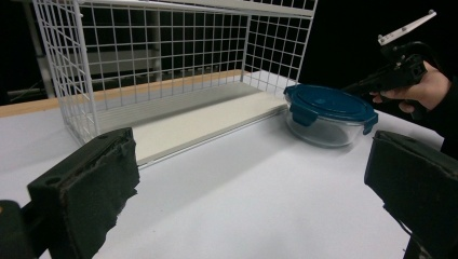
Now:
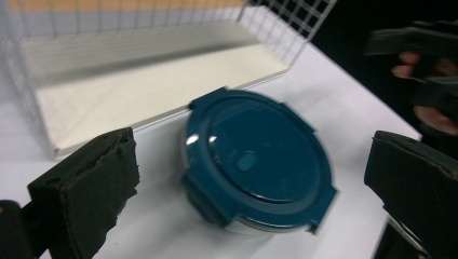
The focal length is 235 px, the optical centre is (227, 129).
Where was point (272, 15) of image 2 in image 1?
[272, 74]
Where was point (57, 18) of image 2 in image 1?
[108, 102]
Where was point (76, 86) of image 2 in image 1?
hidden
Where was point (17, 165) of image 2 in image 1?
hidden
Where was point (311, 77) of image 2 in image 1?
hidden
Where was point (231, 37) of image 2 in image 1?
[237, 91]
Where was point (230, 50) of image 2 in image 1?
[236, 99]
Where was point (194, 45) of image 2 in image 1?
[207, 100]
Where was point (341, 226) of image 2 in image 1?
[366, 211]
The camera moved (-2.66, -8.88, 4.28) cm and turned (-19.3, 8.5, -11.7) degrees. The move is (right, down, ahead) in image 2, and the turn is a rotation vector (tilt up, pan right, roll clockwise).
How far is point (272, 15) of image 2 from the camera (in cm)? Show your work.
Match in image 1: (272, 74)
Lens distortion: small
Corrected for the turn = (272, 74) rotated by (19.3, -8.5, 11.7) degrees = (261, -9)
Shift in y = -9 - 15 = -24 px
Pixels from centre = -9 - 129 = -138 px
Depth = (focal length * move down - pixels from centre * move ahead) / shift = (235 * (-8.88) - (-138) * 4.28) / (-24) = (-2086.8 - (-590.64)) / (-24) = -1496.16 / (-24) = 62.3 cm
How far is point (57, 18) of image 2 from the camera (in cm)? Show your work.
Match in image 1: (108, 102)
Lens distortion: small
Corrected for the turn = (108, 102) rotated by (19.3, -8.5, 11.7) degrees = (60, -27)
Shift in y = -27 - 18 = -45 px
Pixels from centre = -27 - 129 = -156 px
Depth = (focal length * move down - pixels from centre * move ahead) / shift = (235 * (-8.88) - (-156) * 4.28) / (-45) = (-2086.8 - (-667.68)) / (-45) = -1419.12 / (-45) = 31.5 cm
